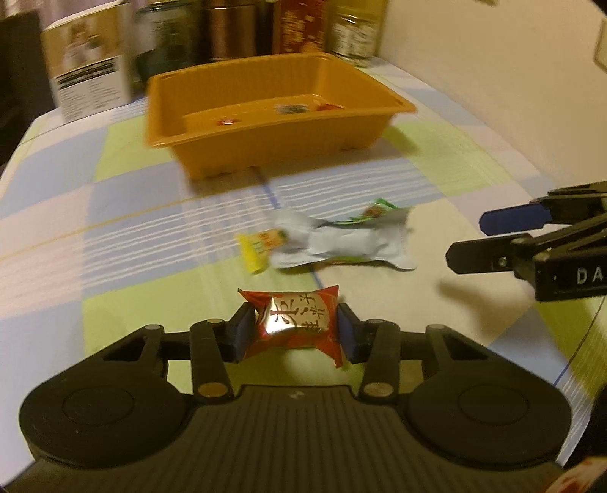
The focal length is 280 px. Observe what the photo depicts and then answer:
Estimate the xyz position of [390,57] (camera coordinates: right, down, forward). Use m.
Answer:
(0.244, -0.467, 0.590)

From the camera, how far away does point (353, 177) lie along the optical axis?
0.895ft

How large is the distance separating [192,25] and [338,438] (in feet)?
1.754

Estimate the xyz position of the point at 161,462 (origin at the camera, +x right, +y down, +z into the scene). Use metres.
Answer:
(-0.024, 0.040, 0.035)

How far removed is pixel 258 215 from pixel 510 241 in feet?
0.612

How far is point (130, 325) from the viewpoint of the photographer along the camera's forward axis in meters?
0.161

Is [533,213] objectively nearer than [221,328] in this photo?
No

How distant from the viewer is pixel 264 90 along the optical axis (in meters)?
0.367

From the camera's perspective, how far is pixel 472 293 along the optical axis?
0.195 metres

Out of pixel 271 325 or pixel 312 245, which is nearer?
pixel 271 325

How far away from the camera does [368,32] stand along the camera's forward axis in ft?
1.530

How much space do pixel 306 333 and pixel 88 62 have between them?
47.7cm

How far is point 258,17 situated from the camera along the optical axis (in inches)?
15.47

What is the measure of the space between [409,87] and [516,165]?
269 mm

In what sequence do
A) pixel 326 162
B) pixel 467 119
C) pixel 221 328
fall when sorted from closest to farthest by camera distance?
1. pixel 221 328
2. pixel 326 162
3. pixel 467 119

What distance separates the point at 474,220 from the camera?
248 mm

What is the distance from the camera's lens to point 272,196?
25.1 centimetres

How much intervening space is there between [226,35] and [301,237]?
417 millimetres

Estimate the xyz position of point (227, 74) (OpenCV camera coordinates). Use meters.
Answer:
(-0.094, -0.225, 0.332)

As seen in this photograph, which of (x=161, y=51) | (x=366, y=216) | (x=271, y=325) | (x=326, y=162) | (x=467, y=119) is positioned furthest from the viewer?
(x=467, y=119)

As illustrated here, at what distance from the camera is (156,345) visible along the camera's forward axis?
78 millimetres

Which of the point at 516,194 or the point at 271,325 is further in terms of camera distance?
the point at 516,194

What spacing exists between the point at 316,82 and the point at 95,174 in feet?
1.092
